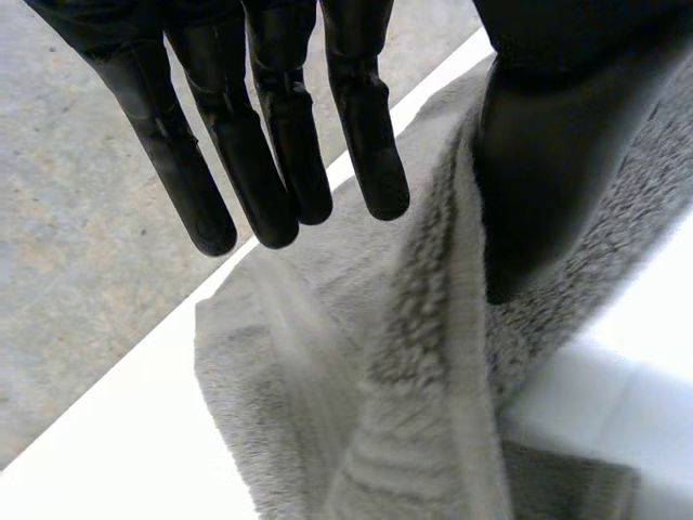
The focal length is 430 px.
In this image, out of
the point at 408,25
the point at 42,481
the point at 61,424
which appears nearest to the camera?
the point at 42,481

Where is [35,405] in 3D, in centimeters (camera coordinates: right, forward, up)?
(-36.7, 49.5, -16.7)

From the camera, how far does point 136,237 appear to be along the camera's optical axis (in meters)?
0.540

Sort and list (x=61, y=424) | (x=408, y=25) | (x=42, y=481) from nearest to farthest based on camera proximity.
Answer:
(x=42, y=481)
(x=61, y=424)
(x=408, y=25)

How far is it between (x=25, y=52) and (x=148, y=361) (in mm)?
376

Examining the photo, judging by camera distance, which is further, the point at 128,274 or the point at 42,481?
the point at 128,274

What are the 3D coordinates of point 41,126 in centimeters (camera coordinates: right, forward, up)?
(-35.4, 48.7, 15.9)

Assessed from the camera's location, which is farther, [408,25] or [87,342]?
[408,25]

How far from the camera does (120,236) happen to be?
0.531 metres

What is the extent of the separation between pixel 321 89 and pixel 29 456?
0.595 metres

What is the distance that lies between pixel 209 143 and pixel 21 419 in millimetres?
403

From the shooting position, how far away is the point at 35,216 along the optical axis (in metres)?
0.488

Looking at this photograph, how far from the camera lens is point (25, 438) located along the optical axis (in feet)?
1.613

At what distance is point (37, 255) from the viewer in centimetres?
49.1

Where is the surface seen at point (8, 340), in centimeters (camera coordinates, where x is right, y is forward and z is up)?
(-38.8, 48.1, -8.8)

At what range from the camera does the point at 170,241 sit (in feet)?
1.837

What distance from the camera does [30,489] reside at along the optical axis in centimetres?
36.9

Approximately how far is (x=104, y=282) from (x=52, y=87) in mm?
235

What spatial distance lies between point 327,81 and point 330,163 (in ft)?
0.405

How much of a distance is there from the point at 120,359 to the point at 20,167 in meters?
0.252

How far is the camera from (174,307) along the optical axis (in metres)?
0.564

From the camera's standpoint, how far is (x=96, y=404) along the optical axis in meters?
0.443

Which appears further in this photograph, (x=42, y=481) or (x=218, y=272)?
(x=218, y=272)
